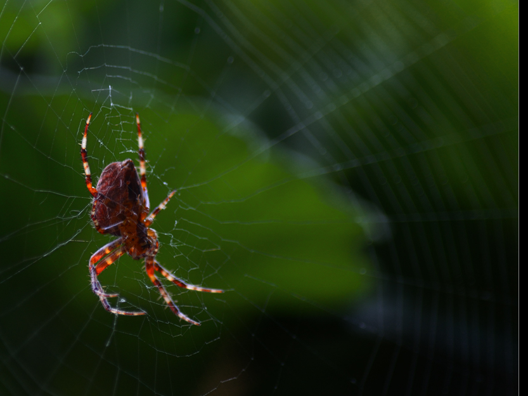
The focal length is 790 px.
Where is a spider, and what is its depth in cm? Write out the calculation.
Pixel: (128, 224)
Endpoints: (90, 113), (186, 321)
Size in pixels = sqrt((186 - 90)^2 + (321 - 113)^2) = 229 px
Real size: about 3.3 cm
Distance from the camera = focal length * real size / size in pixels = 790 * 3.3 / 229 = 11.4 cm
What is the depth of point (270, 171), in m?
0.10
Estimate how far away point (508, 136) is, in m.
0.10
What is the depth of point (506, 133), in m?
0.10
